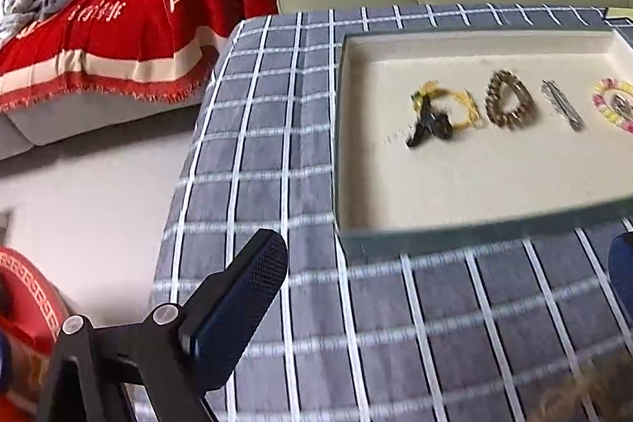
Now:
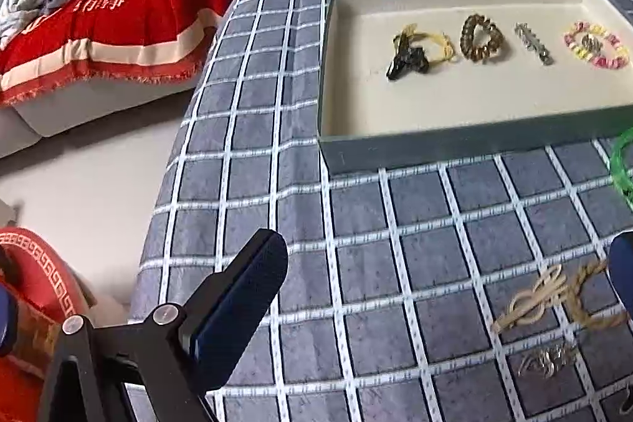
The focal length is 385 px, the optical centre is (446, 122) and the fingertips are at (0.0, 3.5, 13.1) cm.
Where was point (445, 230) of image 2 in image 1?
[475, 328]
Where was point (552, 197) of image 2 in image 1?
[584, 288]
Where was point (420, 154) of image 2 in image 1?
[446, 244]
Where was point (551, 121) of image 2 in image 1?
[588, 210]
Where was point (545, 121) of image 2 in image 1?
[582, 211]
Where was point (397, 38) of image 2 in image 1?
[416, 96]
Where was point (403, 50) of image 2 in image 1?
[424, 113]
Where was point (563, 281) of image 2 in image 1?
[595, 379]
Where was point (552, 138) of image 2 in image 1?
[583, 219]
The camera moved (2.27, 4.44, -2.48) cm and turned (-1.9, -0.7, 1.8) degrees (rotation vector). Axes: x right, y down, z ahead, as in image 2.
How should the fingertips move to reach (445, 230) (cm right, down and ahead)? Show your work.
In image 1: (475, 328)
Lens distortion: too large to triangulate
Depth by eye ≈ 22.3 cm
Right of the camera ≈ 0.0 cm
Down from the camera ≈ 6.5 cm
From the fingertips = (right, down, depth) − fingertips = (0.0, 6.5, 22.3) − (0.0, 3.5, 13.1) = (0.0, 3.0, 9.2) cm
Would the fingertips close on that exact spot? no
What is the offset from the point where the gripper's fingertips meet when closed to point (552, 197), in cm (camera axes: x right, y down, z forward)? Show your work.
In image 1: (584, 288)
Lens distortion: too large to triangulate
Depth by eye ≈ 24.0 cm
Right of the camera ≈ 6.9 cm
Down from the camera ≈ 4.9 cm
From the fingertips = (right, down, depth) − fingertips = (6.9, 4.9, 24.0) − (0.0, 3.5, 13.1) = (6.9, 1.4, 10.9) cm
Would the fingertips close on that exact spot? no
